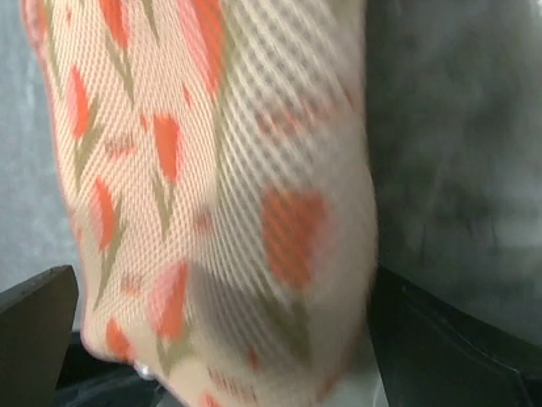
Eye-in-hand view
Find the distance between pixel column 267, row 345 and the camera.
4.8 inches

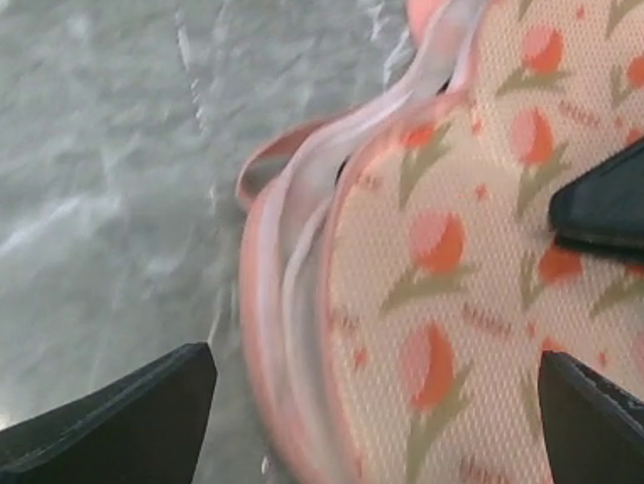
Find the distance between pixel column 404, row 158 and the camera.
9.3 inches

